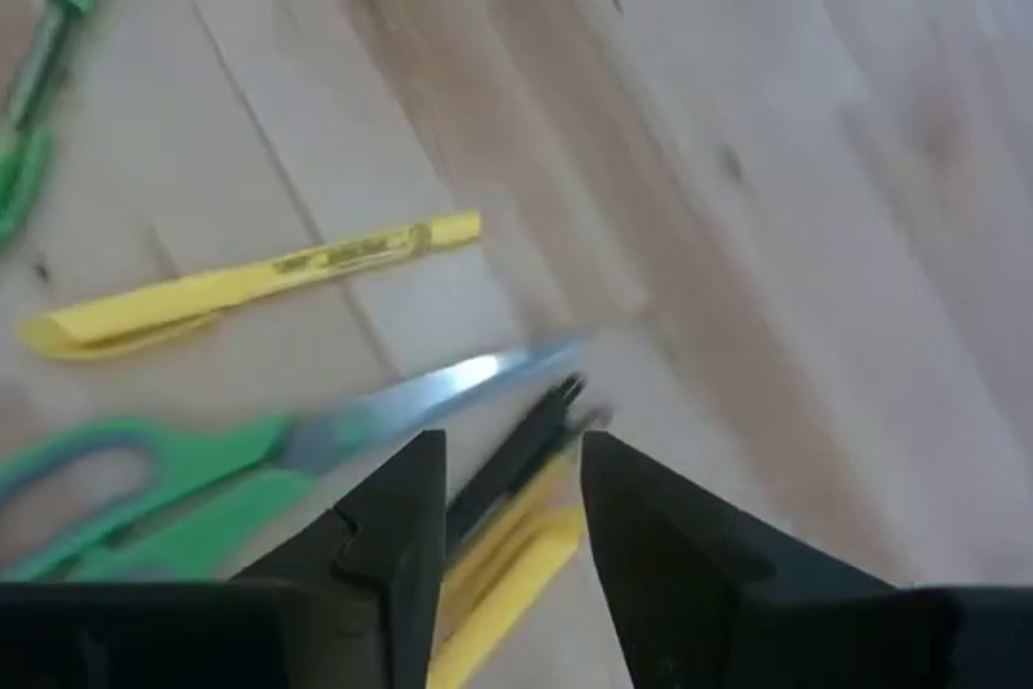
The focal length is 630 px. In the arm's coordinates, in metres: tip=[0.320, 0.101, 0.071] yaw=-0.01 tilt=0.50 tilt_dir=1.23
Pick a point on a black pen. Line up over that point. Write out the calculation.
Black pen: pixel (517, 444)
Spot straight below the gripper: (441, 438)
Offset right in the picture ≈ 0.024 m
Offset up in the picture ≈ -0.002 m
Picture right, in the arm's axes = (cos(yaw), sin(yaw)) = (cos(-0.01), sin(-0.01)) = (1.000, -0.010)
Picture up, in the arm's axes = (-sin(yaw), cos(yaw)) = (0.010, 1.000)
Move = offset right × picture right + offset up × picture up = 0.024 × (1.000, -0.010) + (-0.002) × (0.010, 1.000) = (0.024, -0.002) m
New position = tip + move = (0.320, 0.101) + (0.024, -0.002) = (0.344, 0.099) m
Length of the move = √(0.024² + (-0.002)²) = 0.024 m
Already lined up (within 0.02 m)? 0.024 ≥ 0.02, so no
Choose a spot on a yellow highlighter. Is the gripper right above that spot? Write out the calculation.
Yellow highlighter: pixel (247, 278)
Spot straight below the gripper: (441, 438)
Offset right in the picture ≈ -0.058 m
Offset up in the picture ≈ 0.047 m
Picture right, in the arm's axes = (cos(yaw), sin(yaw)) = (cos(-0.01), sin(-0.01)) = (1.000, -0.010)
Picture up, in the arm's axes = (-sin(yaw), cos(yaw)) = (0.010, 1.000)
Move = offset right × picture right + offset up × picture up = -0.058 × (1.000, -0.010) + 0.047 × (0.010, 1.000) = (-0.058, 0.048) m
New position = tip + move = (0.320, 0.101) + (-0.058, 0.048) = (0.262, 0.149) m
Length of the move = √((-0.058)² + 0.048²) = 0.075 m
Lined up (within 0.02 m)? 0.075 ≥ 0.02, so no
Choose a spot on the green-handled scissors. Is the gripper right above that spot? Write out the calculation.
Green-handled scissors: pixel (132, 487)
Spot straight below the gripper: (441, 438)
Offset right in the picture ≈ -0.089 m
Offset up in the picture ≈ -0.014 m
Picture right, in the arm's axes = (cos(yaw), sin(yaw)) = (cos(-0.01), sin(-0.01)) = (1.000, -0.010)
Picture up, in the arm's axes = (-sin(yaw), cos(yaw)) = (0.010, 1.000)
Move = offset right × picture right + offset up × picture up = -0.089 × (1.000, -0.010) + (-0.014) × (0.010, 1.000) = (-0.089, -0.013) m
New position = tip + move = (0.320, 0.101) + (-0.089, -0.013) = (0.231, 0.088) m
Length of the move = √((-0.089)² + (-0.013)²) = 0.090 m
Lined up (within 0.02 m)? 0.090 ≥ 0.02, so no
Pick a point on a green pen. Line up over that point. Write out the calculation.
Green pen: pixel (6, 161)
Spot straight below the gripper: (441, 438)
Offset right in the picture ≈ -0.127 m
Offset up in the picture ≈ 0.079 m
Picture right, in the arm's axes = (cos(yaw), sin(yaw)) = (cos(-0.01), sin(-0.01)) = (1.000, -0.010)
Picture up, in the arm's axes = (-sin(yaw), cos(yaw)) = (0.010, 1.000)
Move = offset right × picture right + offset up × picture up = -0.127 × (1.000, -0.010) + 0.079 × (0.010, 1.000) = (-0.126, 0.080) m
New position = tip + move = (0.320, 0.101) + (-0.126, 0.080) = (0.194, 0.181) m
Length of the move = √((-0.126)² + 0.080²) = 0.149 m
Already lined up (within 0.02 m)? 0.149 ≥ 0.02, so no
